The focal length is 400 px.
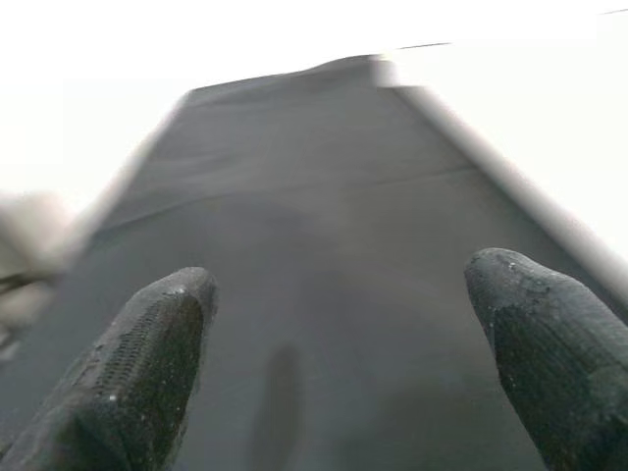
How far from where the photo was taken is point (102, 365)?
0.064 meters

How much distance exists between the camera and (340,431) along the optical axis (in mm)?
178

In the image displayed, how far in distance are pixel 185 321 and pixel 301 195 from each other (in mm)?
276

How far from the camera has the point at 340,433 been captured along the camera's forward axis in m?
0.177

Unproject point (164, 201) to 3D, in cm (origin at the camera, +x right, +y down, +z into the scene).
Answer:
(-13.7, -2.6, 35.7)

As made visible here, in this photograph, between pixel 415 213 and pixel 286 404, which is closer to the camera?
pixel 286 404

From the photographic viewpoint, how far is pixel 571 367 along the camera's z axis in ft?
0.210

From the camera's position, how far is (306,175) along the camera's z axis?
0.383 meters

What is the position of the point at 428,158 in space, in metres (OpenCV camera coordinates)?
(0.104, -0.069, 0.384)

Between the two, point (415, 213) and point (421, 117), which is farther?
point (421, 117)

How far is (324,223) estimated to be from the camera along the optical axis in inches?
12.34

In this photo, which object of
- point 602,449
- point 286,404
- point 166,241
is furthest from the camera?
point 166,241

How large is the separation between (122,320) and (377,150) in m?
0.364

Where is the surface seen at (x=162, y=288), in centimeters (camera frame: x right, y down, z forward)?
(-3.2, 1.2, 8.3)

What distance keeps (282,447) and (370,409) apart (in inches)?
1.68

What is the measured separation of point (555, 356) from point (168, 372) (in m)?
0.067

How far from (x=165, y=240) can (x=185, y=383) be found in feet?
0.778

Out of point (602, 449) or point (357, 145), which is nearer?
point (602, 449)

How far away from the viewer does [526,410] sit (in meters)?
0.075

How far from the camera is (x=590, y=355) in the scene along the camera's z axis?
0.062 metres

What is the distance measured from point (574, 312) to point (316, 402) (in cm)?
14.8

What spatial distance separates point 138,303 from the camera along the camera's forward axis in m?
0.078

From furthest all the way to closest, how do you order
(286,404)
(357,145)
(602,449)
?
(357,145)
(286,404)
(602,449)
